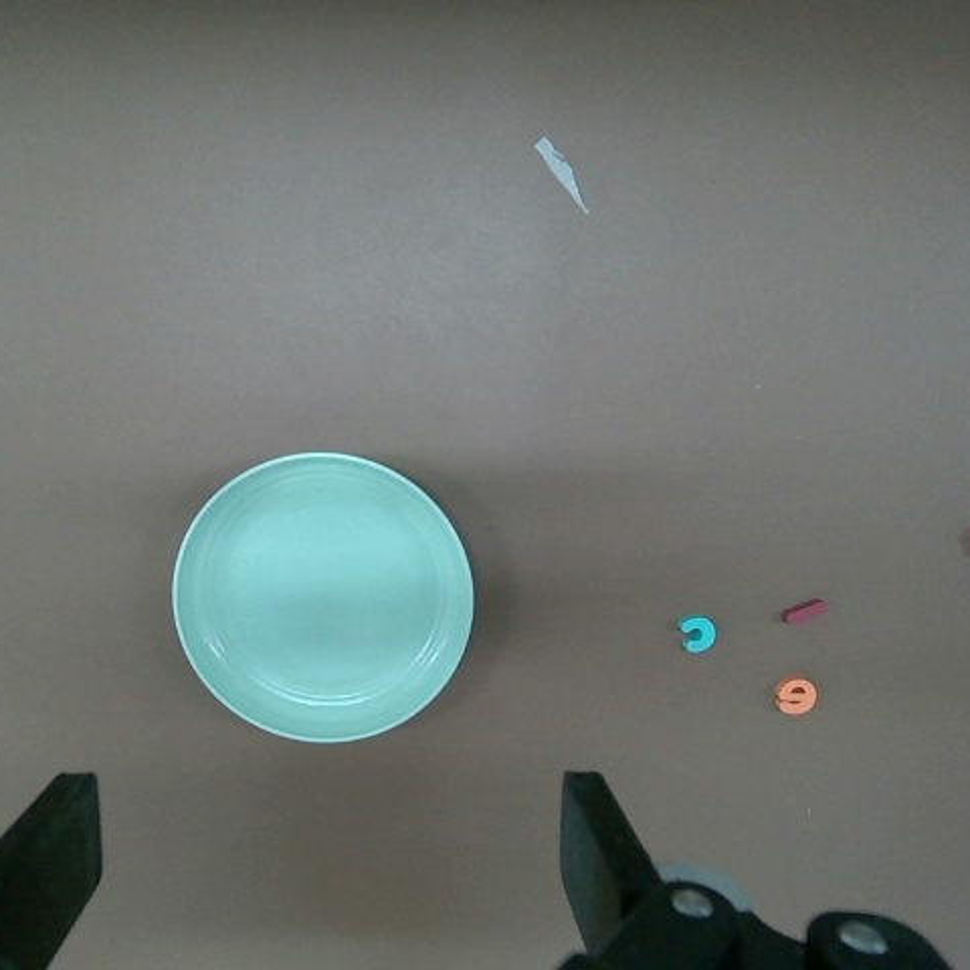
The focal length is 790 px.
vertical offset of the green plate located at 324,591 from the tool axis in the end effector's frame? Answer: down by 36 millimeters
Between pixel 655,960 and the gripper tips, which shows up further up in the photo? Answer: the gripper tips
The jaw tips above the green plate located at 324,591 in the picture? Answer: no
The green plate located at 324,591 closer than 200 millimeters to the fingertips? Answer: no
